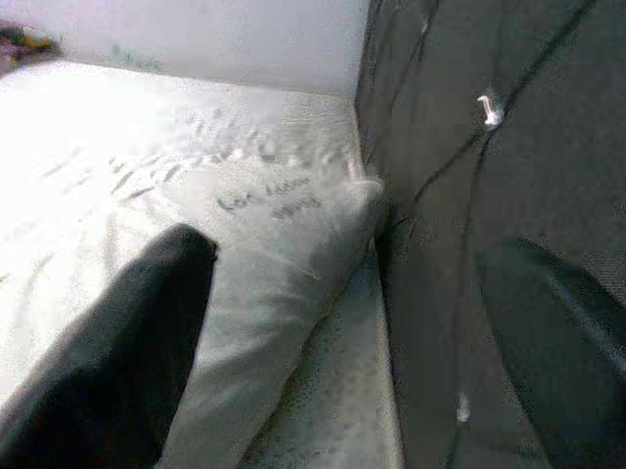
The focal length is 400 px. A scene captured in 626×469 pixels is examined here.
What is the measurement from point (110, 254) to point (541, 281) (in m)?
0.41

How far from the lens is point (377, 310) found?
60.2cm

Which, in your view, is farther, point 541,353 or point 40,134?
point 40,134

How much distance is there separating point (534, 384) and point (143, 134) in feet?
3.58

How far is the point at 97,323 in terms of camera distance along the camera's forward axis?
0.06 meters

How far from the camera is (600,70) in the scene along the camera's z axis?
204mm

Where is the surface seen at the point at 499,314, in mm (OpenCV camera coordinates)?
(43, 19, 94)

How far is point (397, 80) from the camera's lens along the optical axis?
693 mm

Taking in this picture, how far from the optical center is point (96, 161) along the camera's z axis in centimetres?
89.0

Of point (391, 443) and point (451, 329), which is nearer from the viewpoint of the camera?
point (451, 329)

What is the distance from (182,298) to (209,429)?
0.29 metres

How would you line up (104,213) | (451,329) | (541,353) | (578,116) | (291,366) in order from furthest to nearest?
(104,213) > (291,366) > (451,329) > (578,116) > (541,353)

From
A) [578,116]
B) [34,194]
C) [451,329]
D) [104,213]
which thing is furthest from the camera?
[34,194]

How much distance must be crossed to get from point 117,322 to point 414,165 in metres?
0.50

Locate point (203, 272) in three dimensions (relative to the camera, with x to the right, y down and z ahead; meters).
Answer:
(-0.025, 0.009, 0.091)

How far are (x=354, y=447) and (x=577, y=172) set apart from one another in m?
0.36

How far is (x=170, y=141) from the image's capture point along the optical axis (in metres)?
1.01

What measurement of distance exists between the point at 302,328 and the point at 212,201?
0.626ft

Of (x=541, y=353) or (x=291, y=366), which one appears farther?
(x=291, y=366)

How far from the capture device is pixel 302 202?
552 mm

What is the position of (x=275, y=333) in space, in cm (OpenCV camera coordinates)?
(-3.8, 10.0, 40.7)

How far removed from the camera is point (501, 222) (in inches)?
11.12

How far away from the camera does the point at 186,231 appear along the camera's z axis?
9.1 cm
